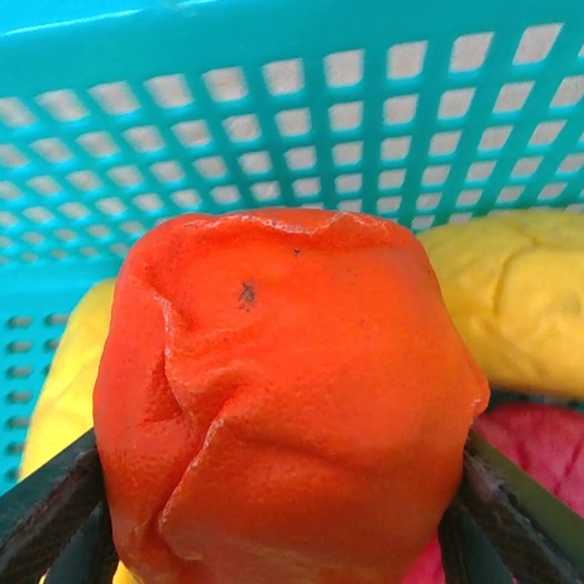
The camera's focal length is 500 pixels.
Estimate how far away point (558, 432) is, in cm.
11.4
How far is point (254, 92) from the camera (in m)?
0.092
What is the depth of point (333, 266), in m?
0.078
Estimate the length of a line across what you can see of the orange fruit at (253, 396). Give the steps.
True size ~ 6.5 cm
Endpoints: (94, 396), (488, 396)
Size in the image = 488 - 94 = 394 px
